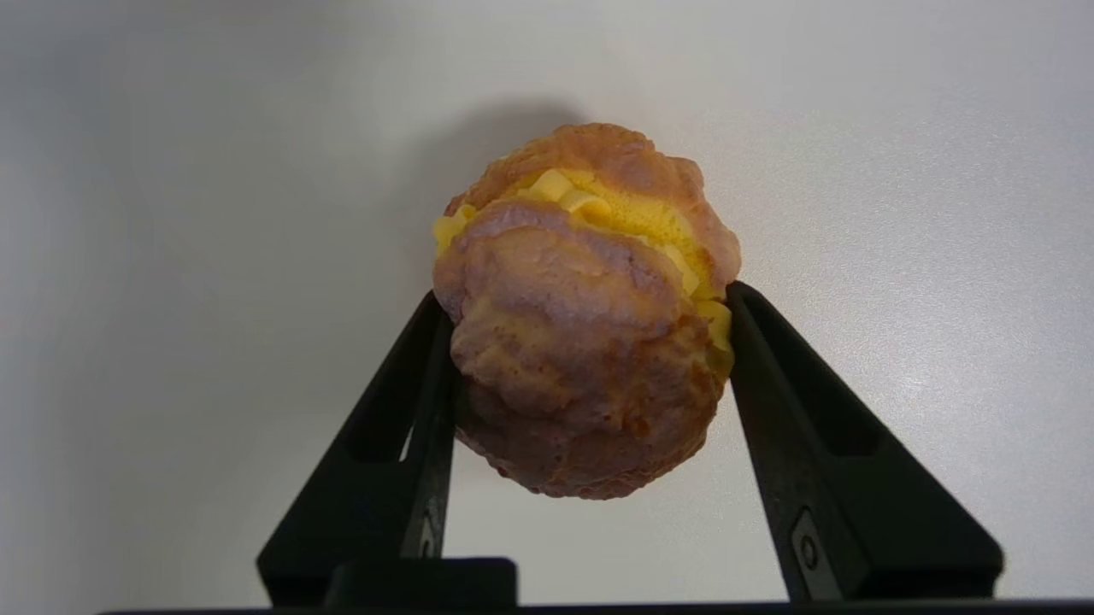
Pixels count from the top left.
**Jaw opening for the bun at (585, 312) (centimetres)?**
approx. 5.3 cm

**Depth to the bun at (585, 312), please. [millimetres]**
approx. 87 mm

